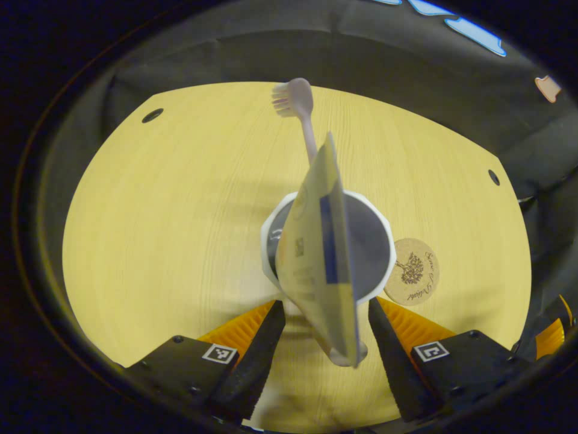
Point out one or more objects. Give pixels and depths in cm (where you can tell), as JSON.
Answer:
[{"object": "toothpaste tube", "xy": [318, 253]}, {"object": "wooden desktop", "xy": [171, 210], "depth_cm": 22.9}, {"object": "handle knob", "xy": [338, 360]}, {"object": "white cup", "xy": [386, 239]}, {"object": "toothbrush", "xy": [294, 100]}, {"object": "round cork coaster", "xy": [413, 271], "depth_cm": 20.5}]

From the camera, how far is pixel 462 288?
0.629 ft

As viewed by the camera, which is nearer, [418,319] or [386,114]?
[418,319]

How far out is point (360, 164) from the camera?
270mm

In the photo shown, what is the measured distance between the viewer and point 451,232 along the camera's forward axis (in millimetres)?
230

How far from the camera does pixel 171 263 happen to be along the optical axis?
0.664 ft

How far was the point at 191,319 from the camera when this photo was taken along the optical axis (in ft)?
0.579

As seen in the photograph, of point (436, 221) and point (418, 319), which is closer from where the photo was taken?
point (418, 319)

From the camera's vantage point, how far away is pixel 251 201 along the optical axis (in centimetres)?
23.7

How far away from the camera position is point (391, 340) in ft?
0.241

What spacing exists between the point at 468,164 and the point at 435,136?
4.70 inches

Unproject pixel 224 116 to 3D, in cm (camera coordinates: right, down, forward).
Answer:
(-13.1, -21.2, 30.6)

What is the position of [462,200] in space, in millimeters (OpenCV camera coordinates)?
(327, -41, 257)

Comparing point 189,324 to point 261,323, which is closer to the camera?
point 261,323

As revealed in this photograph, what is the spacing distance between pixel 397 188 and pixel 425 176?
82 millimetres

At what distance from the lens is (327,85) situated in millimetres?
370

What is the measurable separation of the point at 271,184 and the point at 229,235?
0.296 feet

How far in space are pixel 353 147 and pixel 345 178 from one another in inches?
3.00
